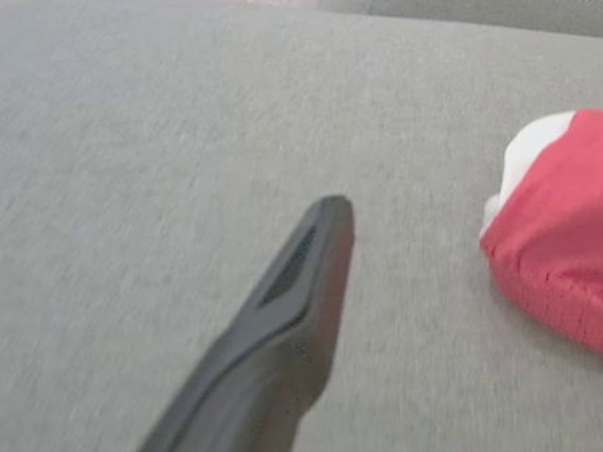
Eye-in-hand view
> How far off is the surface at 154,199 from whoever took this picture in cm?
about 29.8 centimeters
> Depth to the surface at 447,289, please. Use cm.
about 25.4 centimeters
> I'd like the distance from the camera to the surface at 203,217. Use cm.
about 28.9 centimeters
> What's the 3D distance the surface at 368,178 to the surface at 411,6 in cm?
about 33.5 centimeters
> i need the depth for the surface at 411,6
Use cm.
about 57.7 centimeters
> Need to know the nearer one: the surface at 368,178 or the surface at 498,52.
the surface at 368,178
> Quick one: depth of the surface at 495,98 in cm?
about 34.9 centimeters
